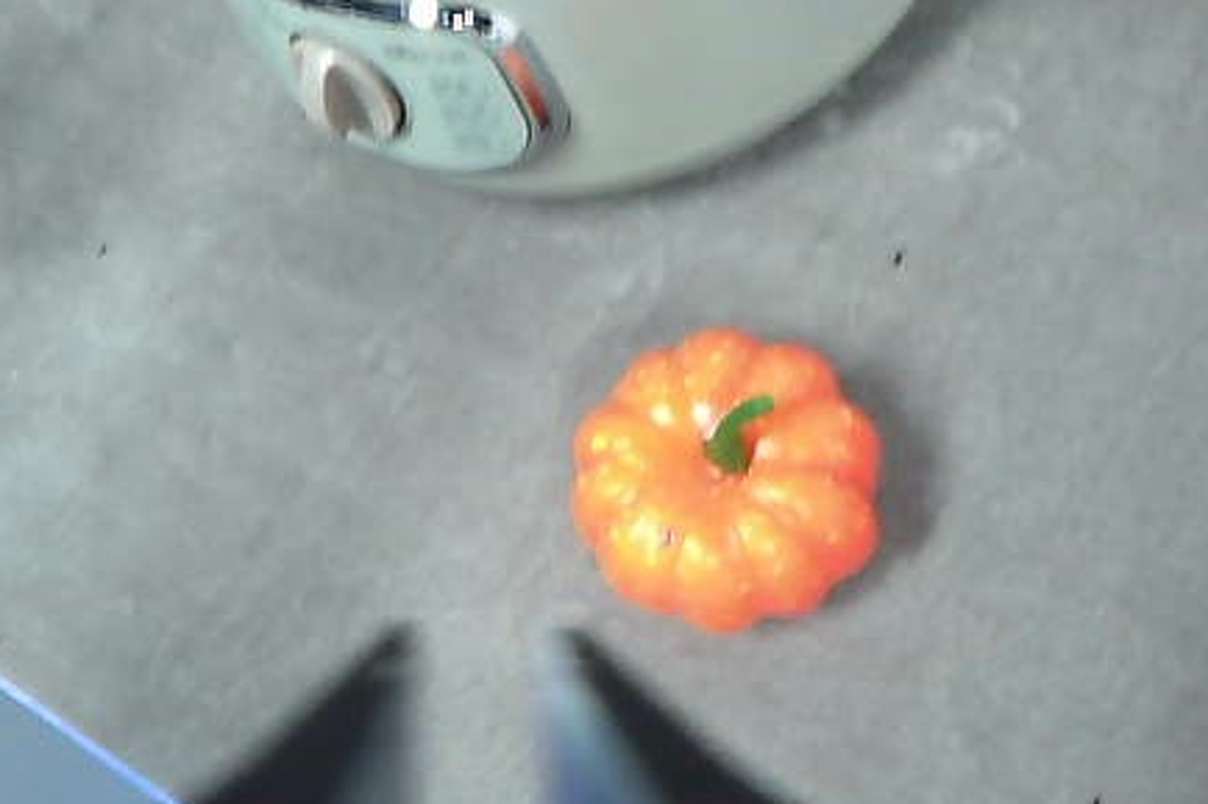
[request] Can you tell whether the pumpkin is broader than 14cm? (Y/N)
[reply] N
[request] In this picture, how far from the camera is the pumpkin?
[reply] 32.8cm
